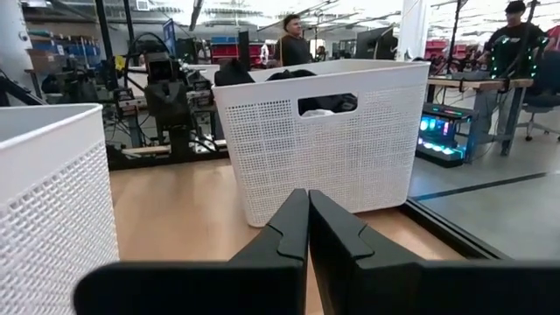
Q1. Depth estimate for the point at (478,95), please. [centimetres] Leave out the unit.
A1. 293.1

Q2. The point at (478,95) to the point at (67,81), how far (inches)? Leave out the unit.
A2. 143.5

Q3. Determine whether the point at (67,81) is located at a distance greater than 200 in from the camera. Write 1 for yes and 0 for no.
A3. 0

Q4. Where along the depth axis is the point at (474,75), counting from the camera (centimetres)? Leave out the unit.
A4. 302.6

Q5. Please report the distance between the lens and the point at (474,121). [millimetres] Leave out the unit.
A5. 2903

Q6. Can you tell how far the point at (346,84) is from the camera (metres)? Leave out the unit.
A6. 0.361

